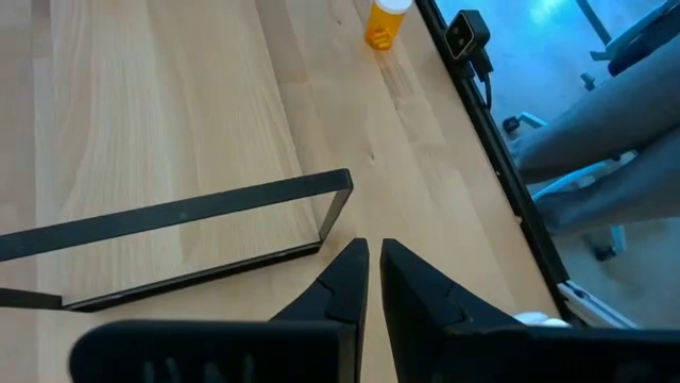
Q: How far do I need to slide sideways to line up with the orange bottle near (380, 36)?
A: Right 3.6 centimeters.
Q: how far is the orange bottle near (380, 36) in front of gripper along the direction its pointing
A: 38.1 centimeters.
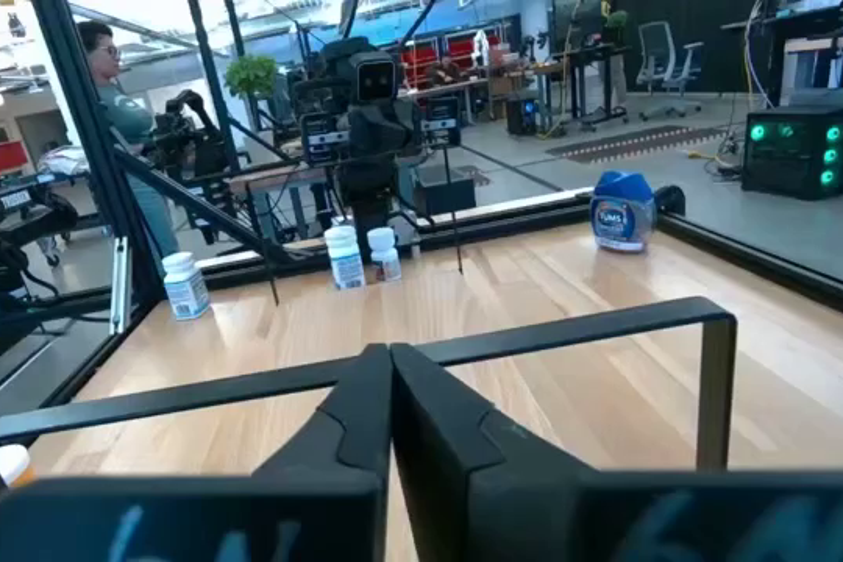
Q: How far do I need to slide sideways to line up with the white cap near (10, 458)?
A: Left 23.9 centimeters.
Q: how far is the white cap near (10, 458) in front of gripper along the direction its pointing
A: 17.5 centimeters.
